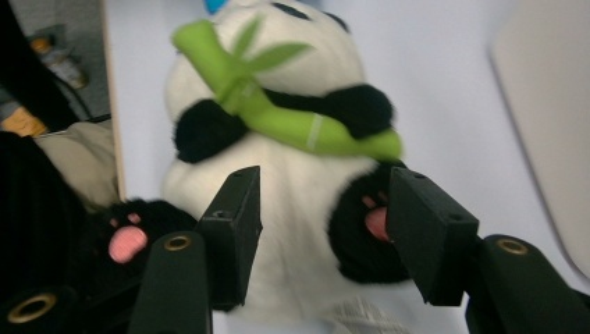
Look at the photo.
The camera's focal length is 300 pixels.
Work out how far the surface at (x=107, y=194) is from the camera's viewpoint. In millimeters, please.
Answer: 369
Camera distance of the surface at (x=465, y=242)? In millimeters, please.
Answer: 67
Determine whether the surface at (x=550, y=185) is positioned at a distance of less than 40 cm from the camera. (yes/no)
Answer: yes
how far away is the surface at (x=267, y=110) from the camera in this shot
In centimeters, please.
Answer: 15.8
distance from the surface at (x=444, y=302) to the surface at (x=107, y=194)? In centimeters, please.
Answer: 39.8
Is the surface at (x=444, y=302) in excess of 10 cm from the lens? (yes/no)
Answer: no
